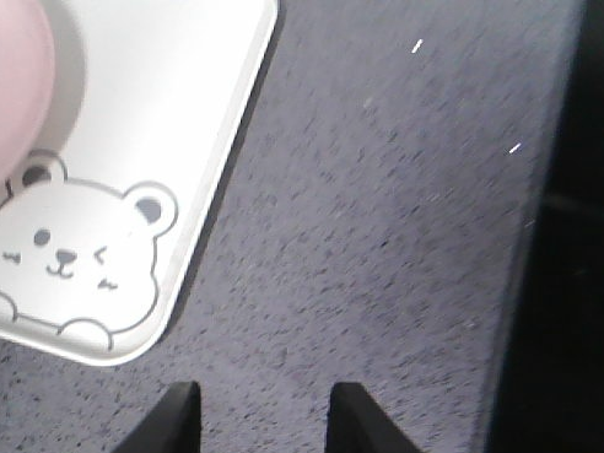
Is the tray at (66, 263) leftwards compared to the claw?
yes
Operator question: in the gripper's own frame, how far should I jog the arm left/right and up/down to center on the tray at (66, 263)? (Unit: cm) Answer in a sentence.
In gripper coordinates, pointing the fingers straight at the tray at (66, 263) calls for a shift of 11.2cm to the left and 4.6cm down.
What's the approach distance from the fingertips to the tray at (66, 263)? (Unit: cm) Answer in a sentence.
The gripper's remaining advance to be level with the tray at (66, 263) is 22.4cm.
